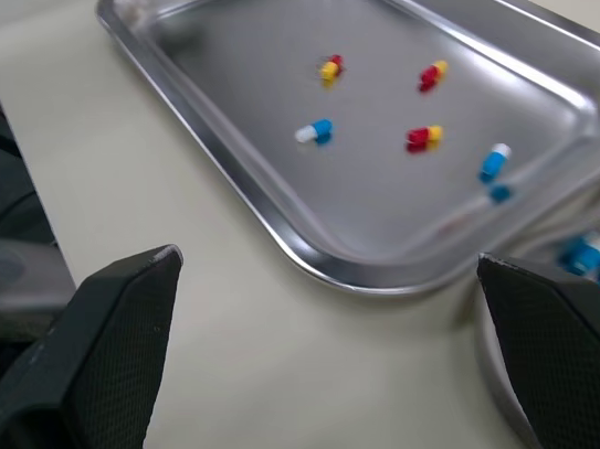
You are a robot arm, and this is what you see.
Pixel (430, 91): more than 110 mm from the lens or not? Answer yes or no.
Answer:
yes
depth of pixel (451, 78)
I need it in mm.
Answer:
257 mm
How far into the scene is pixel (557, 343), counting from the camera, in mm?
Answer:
72 mm
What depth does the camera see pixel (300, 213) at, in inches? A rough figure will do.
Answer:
8 in
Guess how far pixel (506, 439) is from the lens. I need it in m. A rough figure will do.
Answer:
0.14 m
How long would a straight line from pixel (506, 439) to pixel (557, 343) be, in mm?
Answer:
87 mm
